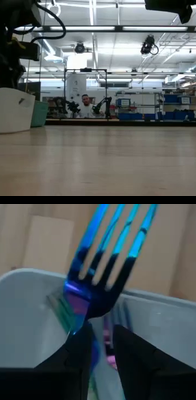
Distance of the spot at column 171, row 245 from the lens?
Options: 7.4 cm | 16.0 cm
Answer: 16.0 cm
How far from the camera would you say the spot at column 183, row 311 is?
Options: 31.7 cm | 14.5 cm
Answer: 14.5 cm
What's the z-distance of the spot at column 152, row 233 from the camera?
Options: 23.8 cm | 16.1 cm | 35.2 cm | 52.1 cm
Answer: 16.1 cm
Distance of the spot at column 120, row 371 from the lens?
Options: 4.4 cm | 9.3 cm
Answer: 9.3 cm
does the camera sit more than 7 cm from the spot at column 19, row 207
Options: No | Yes
Answer: Yes
distance camera the spot at column 154, row 233
Options: 16.1 cm | 11.1 cm
Answer: 16.1 cm
In this picture, how far from the camera is the spot at column 138, row 258?
Options: 7.5 cm | 3.5 cm | 16.3 cm
Answer: 16.3 cm
